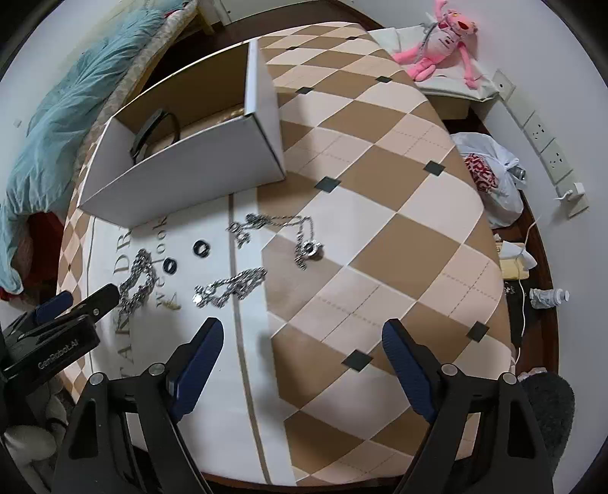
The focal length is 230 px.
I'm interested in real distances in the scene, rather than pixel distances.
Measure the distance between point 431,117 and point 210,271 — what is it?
22.5 centimetres

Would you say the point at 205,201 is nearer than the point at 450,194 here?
No

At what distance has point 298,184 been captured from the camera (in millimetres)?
166

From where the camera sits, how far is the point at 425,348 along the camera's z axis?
83 mm

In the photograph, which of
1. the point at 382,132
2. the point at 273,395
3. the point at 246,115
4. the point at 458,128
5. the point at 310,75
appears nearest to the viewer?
the point at 246,115

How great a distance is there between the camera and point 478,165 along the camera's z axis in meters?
0.388

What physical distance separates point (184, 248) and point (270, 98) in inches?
5.60

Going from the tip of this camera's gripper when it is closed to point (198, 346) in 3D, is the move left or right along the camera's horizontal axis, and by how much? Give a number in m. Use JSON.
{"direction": "left", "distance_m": 0.044}

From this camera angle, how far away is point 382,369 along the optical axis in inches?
4.99

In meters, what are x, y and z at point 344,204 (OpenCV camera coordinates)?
(0.029, -0.037, 0.155)

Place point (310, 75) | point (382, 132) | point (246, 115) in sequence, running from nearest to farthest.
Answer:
point (246, 115) → point (382, 132) → point (310, 75)

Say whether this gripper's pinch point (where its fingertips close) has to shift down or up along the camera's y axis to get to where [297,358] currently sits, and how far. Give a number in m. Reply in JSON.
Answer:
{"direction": "down", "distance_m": 0.027}

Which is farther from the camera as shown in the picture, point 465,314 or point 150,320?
point 150,320

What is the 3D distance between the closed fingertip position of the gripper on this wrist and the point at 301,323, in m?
0.015

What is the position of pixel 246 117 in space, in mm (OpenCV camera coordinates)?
(-28, -73, 103)

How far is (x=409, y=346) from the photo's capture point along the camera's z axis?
8.6cm

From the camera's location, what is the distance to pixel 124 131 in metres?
0.178

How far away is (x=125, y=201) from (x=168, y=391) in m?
0.159

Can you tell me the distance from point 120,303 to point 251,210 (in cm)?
16.5

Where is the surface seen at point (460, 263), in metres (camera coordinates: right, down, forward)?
(0.104, 0.003, 0.129)

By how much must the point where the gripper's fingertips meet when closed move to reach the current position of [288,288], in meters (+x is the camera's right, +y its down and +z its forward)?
(-0.010, -0.017, 0.021)

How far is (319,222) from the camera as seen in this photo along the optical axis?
0.156 m

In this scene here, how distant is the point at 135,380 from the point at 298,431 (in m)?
0.114

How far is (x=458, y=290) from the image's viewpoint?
0.126m

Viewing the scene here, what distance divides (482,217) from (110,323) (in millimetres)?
350

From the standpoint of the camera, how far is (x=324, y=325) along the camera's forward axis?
141 millimetres
